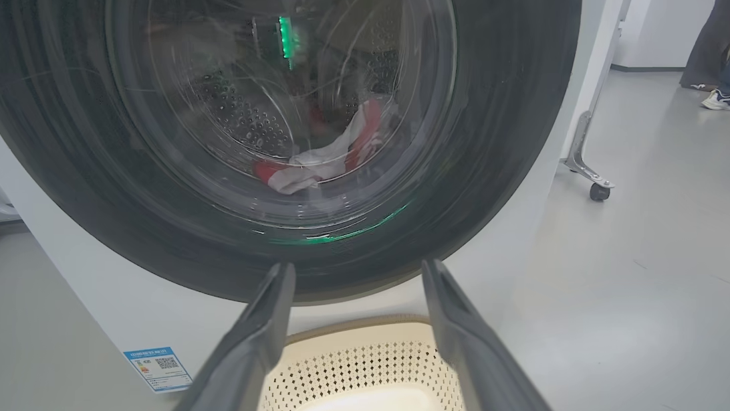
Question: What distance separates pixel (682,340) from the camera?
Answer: Depth: 0.568 m.

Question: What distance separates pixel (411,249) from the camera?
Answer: Depth: 0.345 m.

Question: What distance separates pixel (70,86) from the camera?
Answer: Depth: 0.242 m.

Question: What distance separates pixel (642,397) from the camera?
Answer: Depth: 0.480 m.

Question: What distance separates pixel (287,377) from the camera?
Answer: Depth: 0.422 m.

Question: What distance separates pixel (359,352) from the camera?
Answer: Depth: 0.445 m.

